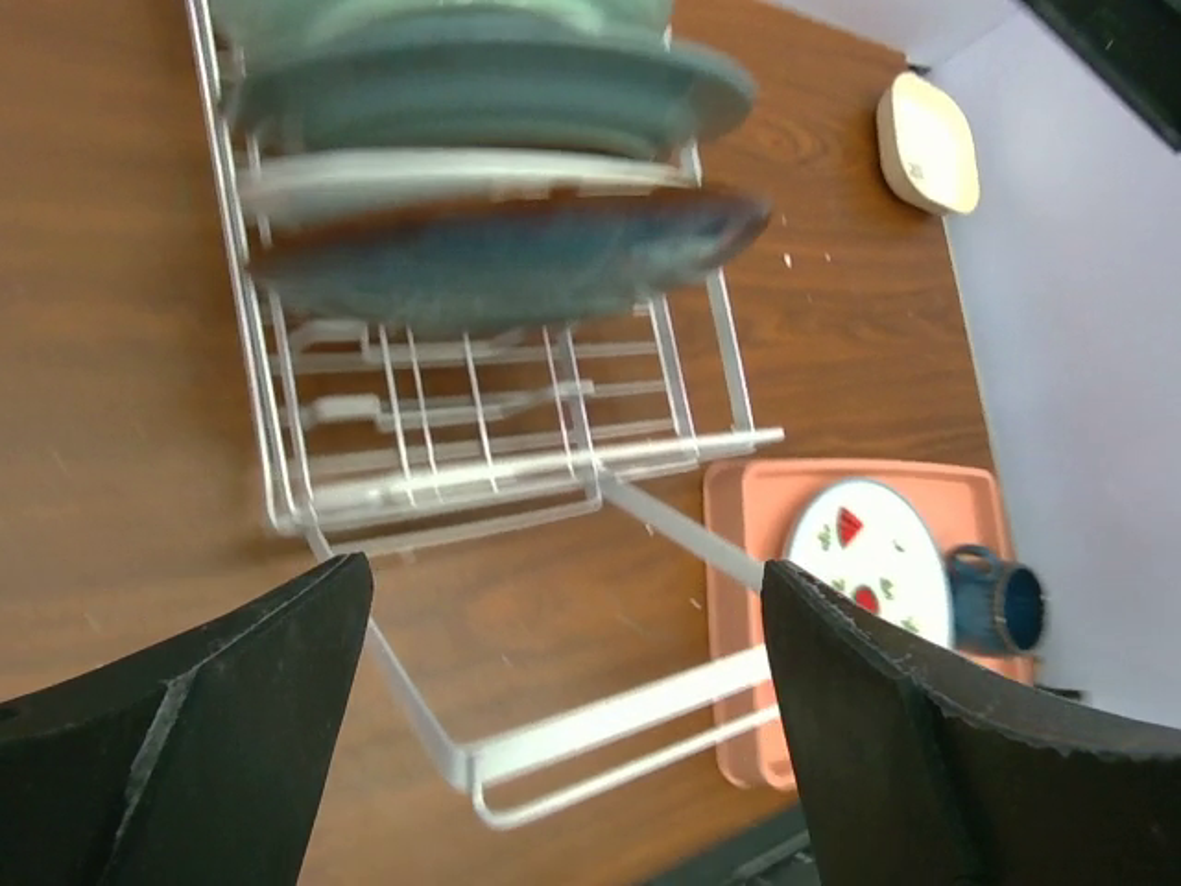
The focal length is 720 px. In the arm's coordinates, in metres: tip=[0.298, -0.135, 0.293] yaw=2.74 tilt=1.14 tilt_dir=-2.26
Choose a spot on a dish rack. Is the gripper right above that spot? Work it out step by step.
Dish rack: at (403, 443)
Spot straight below the gripper: (302, 592)
Gap right in the image ≈ 0.046 m
Gap up in the image ≈ 0.085 m
Image right, in the arm's axes = (cos(yaw), sin(yaw)) = (cos(2.74), sin(2.74)) = (-0.920, 0.391)
Image up, in the arm's axes = (-sin(yaw), cos(yaw)) = (-0.391, -0.920)
Move = gap right × image right + gap up × image up = 0.046 × (-0.920, 0.391) + 0.085 × (-0.391, -0.920) = (-0.076, -0.060) m
Target = tip + move = (0.298, -0.135) + (-0.076, -0.060) = (0.222, -0.195) m
Length of the move = √((-0.076)² + (-0.060)²) = 0.097 m
Lined up (within 0.02 m)? 0.097 ≥ 0.02, so no
